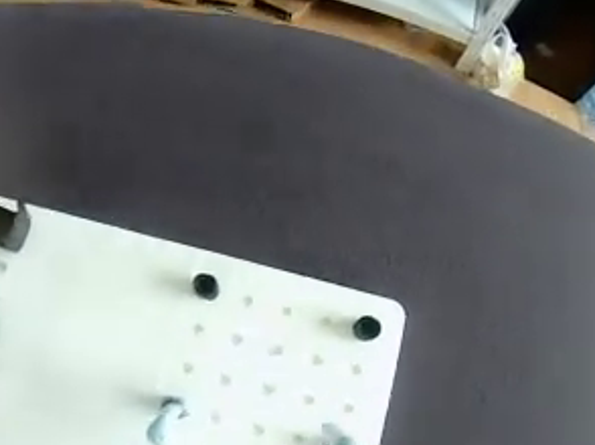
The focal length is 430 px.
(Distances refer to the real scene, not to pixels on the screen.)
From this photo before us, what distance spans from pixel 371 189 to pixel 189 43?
16.7 centimetres

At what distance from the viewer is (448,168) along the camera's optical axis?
257 mm

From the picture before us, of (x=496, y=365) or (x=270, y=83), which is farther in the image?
(x=270, y=83)

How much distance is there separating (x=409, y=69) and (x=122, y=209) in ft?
0.696

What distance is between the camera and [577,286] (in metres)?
0.235

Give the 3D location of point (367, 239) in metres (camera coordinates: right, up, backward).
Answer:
(0.038, -0.009, -0.233)

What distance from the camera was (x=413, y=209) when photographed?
24.3 centimetres

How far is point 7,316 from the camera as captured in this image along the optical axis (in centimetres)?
19.3

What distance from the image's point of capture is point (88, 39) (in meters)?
0.281

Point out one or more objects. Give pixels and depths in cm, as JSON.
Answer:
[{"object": "board", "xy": [90, 357], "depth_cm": 19.0}]

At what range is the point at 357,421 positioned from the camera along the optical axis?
0.190 meters

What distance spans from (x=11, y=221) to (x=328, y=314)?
0.171m

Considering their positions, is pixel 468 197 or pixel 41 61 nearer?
pixel 468 197

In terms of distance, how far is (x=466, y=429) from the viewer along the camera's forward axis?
0.196 meters

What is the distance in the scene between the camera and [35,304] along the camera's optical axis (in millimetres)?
197

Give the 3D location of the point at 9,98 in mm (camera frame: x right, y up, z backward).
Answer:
(-215, 103, -258)

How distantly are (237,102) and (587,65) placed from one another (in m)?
1.453
